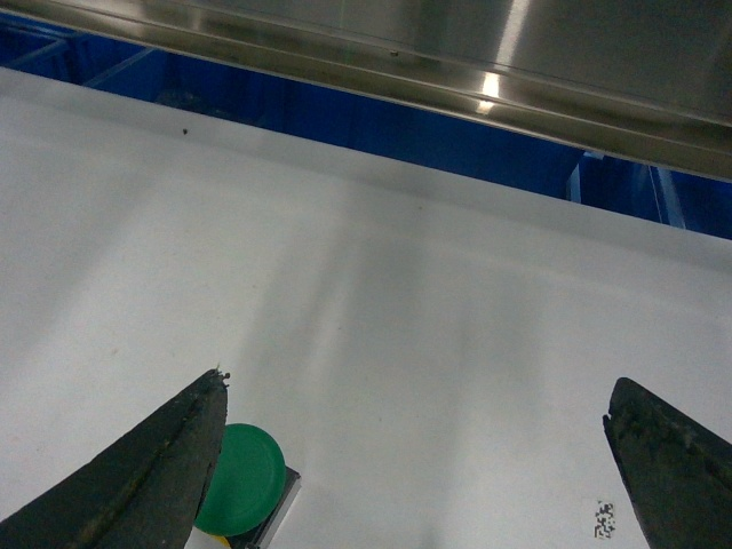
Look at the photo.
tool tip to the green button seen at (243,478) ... 0.094 m
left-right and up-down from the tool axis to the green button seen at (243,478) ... 0.056 m left and 0.071 m down
